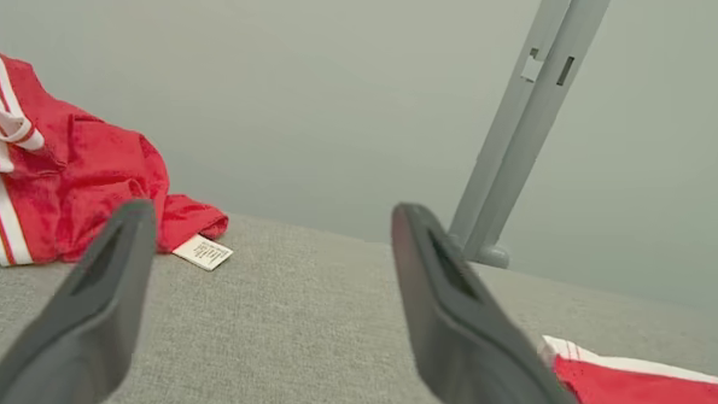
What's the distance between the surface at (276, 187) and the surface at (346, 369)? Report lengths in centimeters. Approx. 46.0 centimeters.
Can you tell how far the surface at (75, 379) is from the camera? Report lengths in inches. Approx. 2.7 inches.
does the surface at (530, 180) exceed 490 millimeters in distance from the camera Yes.
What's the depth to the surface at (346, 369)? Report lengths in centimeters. Approx. 31.9 centimeters.
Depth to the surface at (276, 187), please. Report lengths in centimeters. Approx. 75.5 centimeters.
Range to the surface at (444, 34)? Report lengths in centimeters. Approx. 69.7 centimeters.
